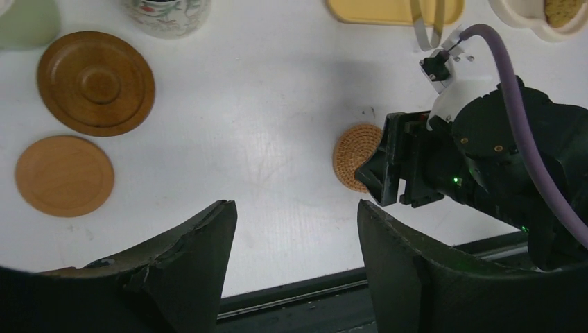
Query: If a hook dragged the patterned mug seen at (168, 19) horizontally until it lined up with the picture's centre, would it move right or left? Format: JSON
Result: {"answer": "right"}
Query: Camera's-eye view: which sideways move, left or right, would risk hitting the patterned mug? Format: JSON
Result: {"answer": "left"}
